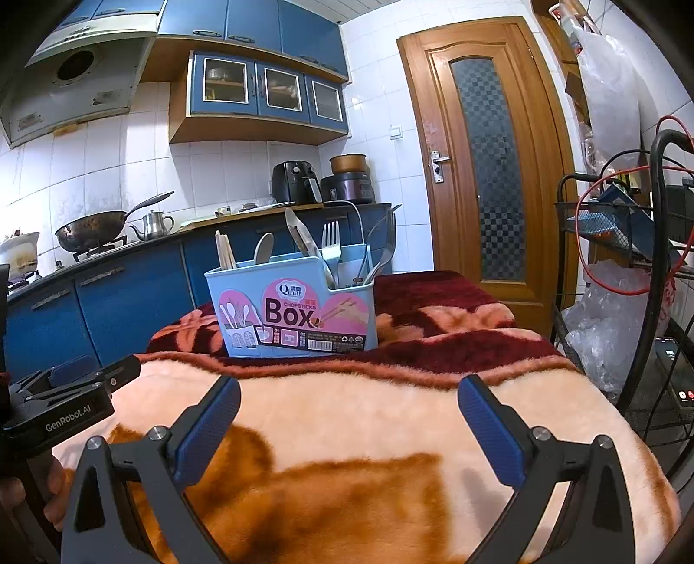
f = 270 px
I'd like the distance from the camera to the spot at pixel (503, 329). Report lengths in centimeters. 26.3 centimeters
The spot at pixel (396, 103) — depth? Report lengths in centimeters. 127.6 centimeters
Would you say the spot at pixel (159, 377) sits under 12 centimeters away from the camera? Answer yes or no. no
Farther one, the spot at pixel (558, 415) or the spot at pixel (281, 152)? the spot at pixel (281, 152)
I'd like the distance from the camera to the spot at pixel (237, 488). Report lengths in centimeters. 12.2 centimeters
Distance of the spot at pixel (149, 352) from the lens? Report lengths in centimeters. 34.0 centimeters
I need the actual distance from the spot at pixel (503, 329) to the spot at pixel (558, 415), not the on-screen one. Report lengths in centimeters. 14.3 centimeters
